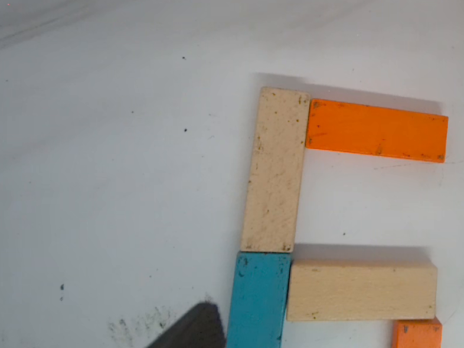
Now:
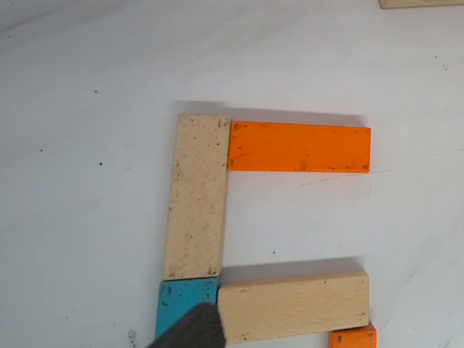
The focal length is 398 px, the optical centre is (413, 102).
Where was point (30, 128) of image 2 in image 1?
[124, 90]
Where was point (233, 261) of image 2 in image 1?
[306, 238]
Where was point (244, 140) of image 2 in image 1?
[323, 118]
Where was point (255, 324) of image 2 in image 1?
[324, 304]
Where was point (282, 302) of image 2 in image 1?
[352, 285]
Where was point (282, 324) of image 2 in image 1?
[351, 308]
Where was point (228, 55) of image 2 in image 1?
[310, 30]
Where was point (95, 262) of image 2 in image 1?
[177, 226]
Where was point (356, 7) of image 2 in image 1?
out of view
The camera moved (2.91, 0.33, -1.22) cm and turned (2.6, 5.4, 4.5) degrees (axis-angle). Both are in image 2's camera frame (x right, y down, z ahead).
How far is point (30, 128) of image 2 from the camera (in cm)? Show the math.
Same point in image 1: (124, 90)
Lens distortion: small
Without the rotation = (124, 90) rotated by (-2.6, -5.4, -4.5) degrees = (63, 134)
Parallax in x = 63 - 30 = 33 px
Pixels from centre = 63 - 413 = -350 px
Depth = (focal length × move right - pixels from centre × move ahead) / parallax = (398 × 2.91 - (-350) × (-1.22)) / 33 = (1158.18 - 427) / 33 = 731.18 / 33 = 22.2 cm
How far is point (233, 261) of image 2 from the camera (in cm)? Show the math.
Same point in image 1: (306, 238)
Lens distortion: small, but non-square pixels can throw off triangulation
Depth ≈ 24.8 cm
